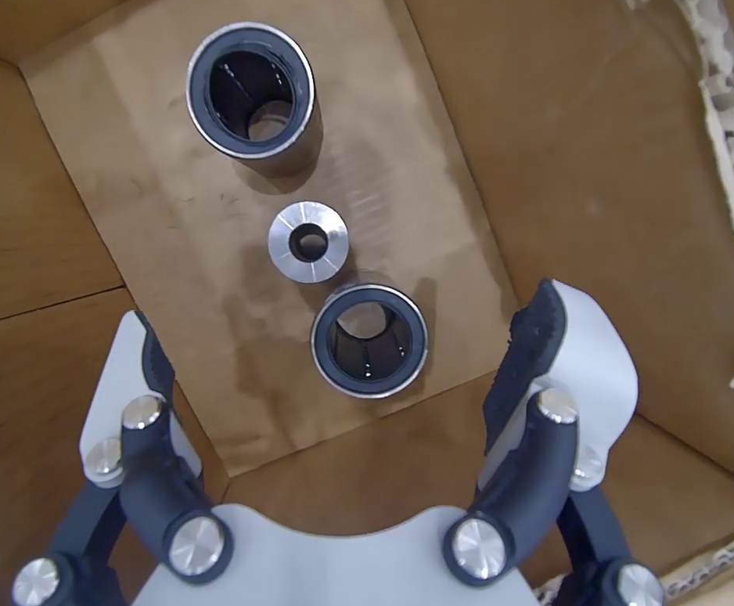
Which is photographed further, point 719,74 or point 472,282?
point 472,282

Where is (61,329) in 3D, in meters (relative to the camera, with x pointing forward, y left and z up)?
(0.159, 0.138, -0.012)

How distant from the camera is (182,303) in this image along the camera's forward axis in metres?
0.22

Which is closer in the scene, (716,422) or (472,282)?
(716,422)

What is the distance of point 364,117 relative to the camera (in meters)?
0.21

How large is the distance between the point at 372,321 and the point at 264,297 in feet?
0.22

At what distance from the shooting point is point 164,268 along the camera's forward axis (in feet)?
0.71

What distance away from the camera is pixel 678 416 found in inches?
5.15

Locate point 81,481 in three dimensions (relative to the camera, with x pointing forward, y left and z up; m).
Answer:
(0.141, 0.113, -0.071)

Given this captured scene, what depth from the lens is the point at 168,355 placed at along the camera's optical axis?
0.741 feet

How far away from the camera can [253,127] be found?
7.99 inches

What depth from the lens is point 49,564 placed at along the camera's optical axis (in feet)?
0.20

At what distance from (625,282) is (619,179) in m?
0.04

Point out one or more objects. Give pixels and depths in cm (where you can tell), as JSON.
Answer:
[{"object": "big sleeve", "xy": [250, 95], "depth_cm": 17.8}, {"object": "little cone-shaped collar", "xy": [309, 240], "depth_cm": 17.9}, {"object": "smaller sleeve", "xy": [368, 351]}]

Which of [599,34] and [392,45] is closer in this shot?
[599,34]

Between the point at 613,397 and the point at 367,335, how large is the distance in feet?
0.53

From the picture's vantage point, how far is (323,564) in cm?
5.6

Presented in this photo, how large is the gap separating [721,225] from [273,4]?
227 millimetres
